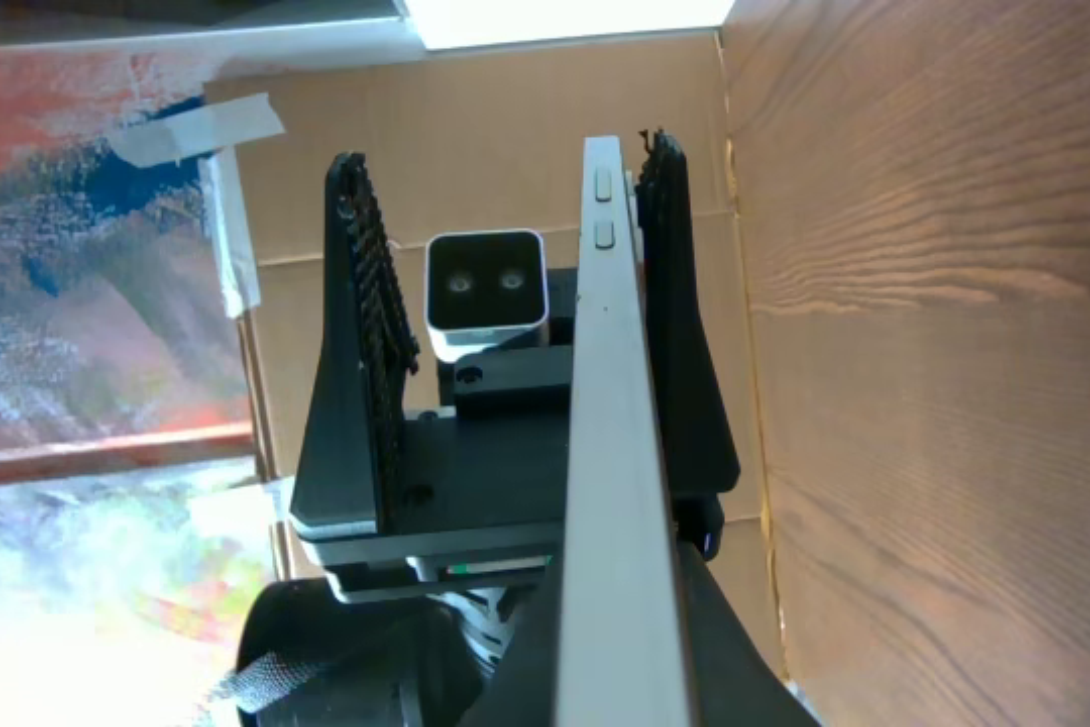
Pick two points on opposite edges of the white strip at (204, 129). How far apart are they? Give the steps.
True span: about 18.7 cm
Edges: (115, 153), (273, 111)
Span in the image = sqrt((273 - 115)^2 + (153 - 111)^2) = 163 px
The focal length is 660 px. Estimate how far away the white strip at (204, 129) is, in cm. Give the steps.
Distance = focal length * true span / span in the image = 660 * 18.7 / 163 = 75.7 cm
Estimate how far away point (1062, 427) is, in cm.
31.3
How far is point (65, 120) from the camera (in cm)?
73.8
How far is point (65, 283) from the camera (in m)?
0.750
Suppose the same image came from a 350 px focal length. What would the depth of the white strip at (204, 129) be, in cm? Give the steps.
Distance = focal length * true span / span in the image = 350 * 18.7 / 163 = 40.2 cm
